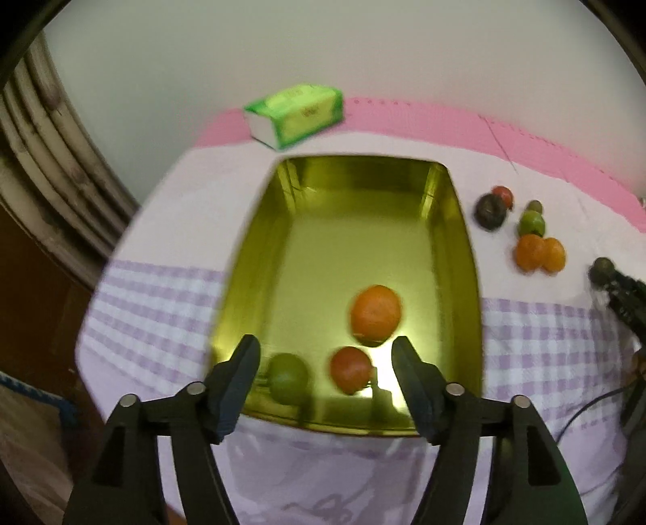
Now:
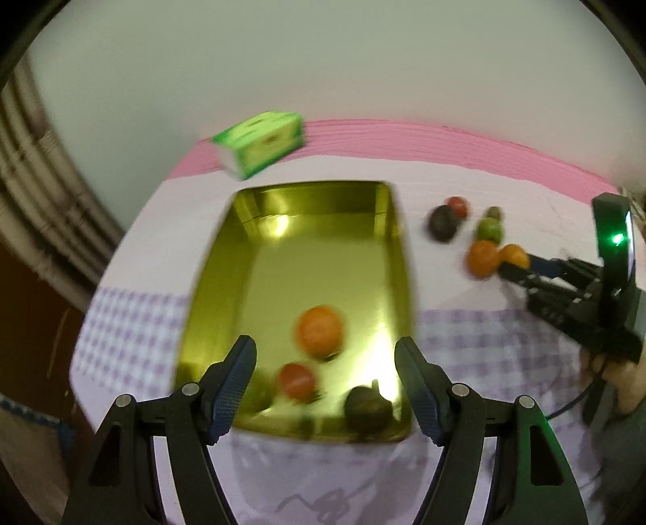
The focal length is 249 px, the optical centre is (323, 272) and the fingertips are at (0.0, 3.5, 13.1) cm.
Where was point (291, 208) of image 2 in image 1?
[335, 182]
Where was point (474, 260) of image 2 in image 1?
[522, 252]
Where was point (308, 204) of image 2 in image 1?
[354, 179]
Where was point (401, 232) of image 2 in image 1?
[461, 214]
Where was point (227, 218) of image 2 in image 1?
[268, 188]
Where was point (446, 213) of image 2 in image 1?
[494, 202]
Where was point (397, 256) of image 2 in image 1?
[454, 239]
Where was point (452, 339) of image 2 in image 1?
[500, 329]
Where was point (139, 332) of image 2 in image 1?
[159, 310]
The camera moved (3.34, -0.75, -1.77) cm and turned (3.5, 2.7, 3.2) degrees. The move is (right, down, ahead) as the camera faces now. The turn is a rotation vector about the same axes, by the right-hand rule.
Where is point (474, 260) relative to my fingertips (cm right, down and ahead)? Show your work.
Match in image 1: (522, 252)
Lens distortion: too large to triangulate
Estimated depth ≈ 21.3 cm
Right of the camera ≈ 14.8 cm
Down from the camera ≈ -1.2 cm
From the fingertips = (right, down, depth) - fingertips = (14.8, -1.2, 21.3) - (0.0, 3.5, 13.1) = (14.8, -4.7, 8.2) cm
Is that point where the fingertips would close? no
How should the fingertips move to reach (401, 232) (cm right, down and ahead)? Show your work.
Match in image 1: (461, 214)
Lens distortion: too large to triangulate
Estimated depth ≈ 20.2 cm
Right of the camera ≈ 6.5 cm
Down from the camera ≈ -3.5 cm
From the fingertips = (right, down, depth) - fingertips = (6.5, -3.5, 20.2) - (0.0, 3.5, 13.1) = (6.5, -7.0, 7.1) cm
Is that point where the fingertips would close? no
